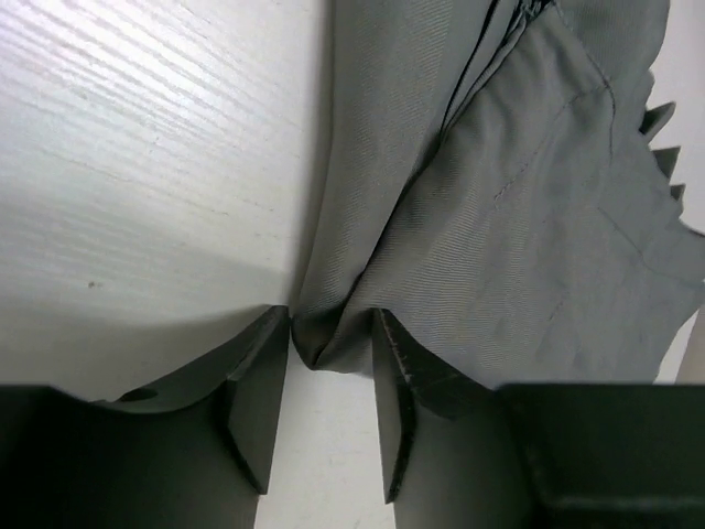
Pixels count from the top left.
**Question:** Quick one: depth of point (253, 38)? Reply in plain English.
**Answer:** The camera sees point (253, 38) at a depth of 12.4 cm.

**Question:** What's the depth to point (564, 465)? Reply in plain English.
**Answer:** Measured from the camera, point (564, 465) is 3.1 cm away.

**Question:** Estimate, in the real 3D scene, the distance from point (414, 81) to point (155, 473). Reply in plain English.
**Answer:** Point (155, 473) lies at a distance from point (414, 81) of about 12.7 cm.

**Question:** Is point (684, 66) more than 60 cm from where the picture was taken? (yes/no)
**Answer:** no

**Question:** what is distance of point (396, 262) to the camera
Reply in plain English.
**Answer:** From where the picture was taken, point (396, 262) is about 15.2 cm away.

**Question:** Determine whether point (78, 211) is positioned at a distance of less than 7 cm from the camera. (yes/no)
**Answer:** no

